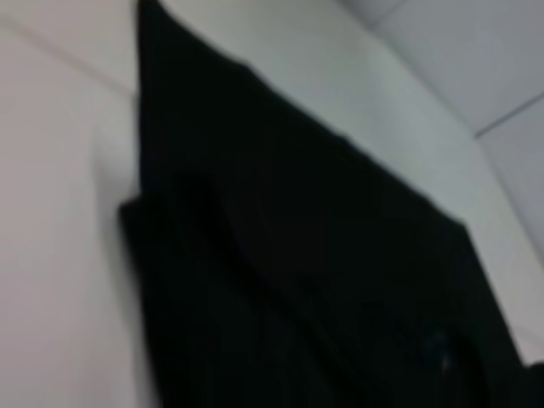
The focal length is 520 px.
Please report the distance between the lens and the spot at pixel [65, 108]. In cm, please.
About 26.1 cm.
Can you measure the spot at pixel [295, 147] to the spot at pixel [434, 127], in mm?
They're about 487 mm apart.
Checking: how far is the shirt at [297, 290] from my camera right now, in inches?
That's 12.7 in.
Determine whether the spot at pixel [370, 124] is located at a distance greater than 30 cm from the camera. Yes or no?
yes
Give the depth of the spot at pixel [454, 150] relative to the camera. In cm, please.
I'd say 84.8 cm.
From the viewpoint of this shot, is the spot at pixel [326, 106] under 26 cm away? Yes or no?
no
